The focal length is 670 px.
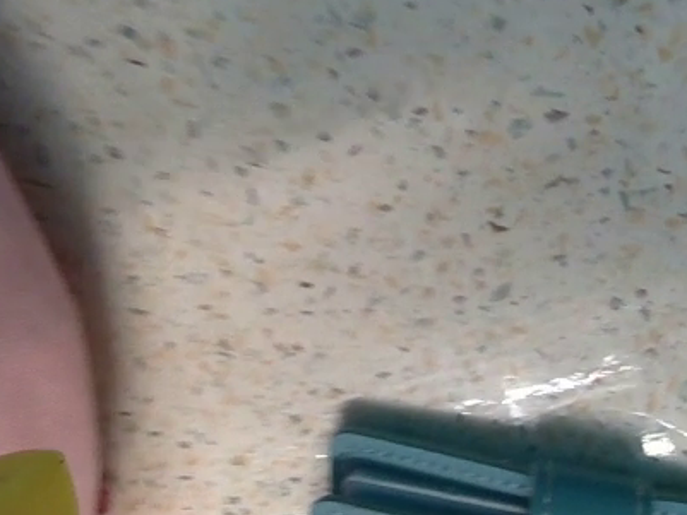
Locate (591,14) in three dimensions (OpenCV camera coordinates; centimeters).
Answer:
(4.1, -4.0, 10.6)

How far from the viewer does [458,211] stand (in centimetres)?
12.3

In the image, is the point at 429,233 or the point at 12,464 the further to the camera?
the point at 429,233

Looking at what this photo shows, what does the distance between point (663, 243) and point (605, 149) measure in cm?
2.0

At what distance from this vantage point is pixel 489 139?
11.7 cm

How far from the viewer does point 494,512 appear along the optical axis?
13.2 centimetres

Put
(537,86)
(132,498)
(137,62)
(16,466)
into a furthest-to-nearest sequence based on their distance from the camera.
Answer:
(132,498)
(137,62)
(537,86)
(16,466)

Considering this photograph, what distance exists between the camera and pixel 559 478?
4.91 inches

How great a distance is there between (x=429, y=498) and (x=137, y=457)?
0.236ft

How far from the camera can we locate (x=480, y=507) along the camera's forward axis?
0.435 feet

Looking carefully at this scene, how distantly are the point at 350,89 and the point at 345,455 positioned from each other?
75 mm

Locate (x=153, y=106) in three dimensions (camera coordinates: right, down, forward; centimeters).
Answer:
(-3.8, -3.0, 13.5)

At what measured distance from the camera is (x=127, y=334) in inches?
6.07

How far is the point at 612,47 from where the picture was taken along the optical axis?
107 mm

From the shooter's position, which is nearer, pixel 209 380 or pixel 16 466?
pixel 16 466

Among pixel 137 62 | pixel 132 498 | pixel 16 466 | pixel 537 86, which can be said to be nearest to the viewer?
pixel 16 466

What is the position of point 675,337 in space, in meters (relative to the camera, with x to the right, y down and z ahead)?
(0.060, 0.015, 0.118)

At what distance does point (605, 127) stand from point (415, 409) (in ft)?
0.22

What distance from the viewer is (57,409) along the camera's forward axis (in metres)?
0.14

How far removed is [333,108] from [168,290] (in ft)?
0.18

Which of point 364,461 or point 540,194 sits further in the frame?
point 364,461

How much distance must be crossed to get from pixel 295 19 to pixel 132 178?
4.8cm

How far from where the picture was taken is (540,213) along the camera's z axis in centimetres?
11.8
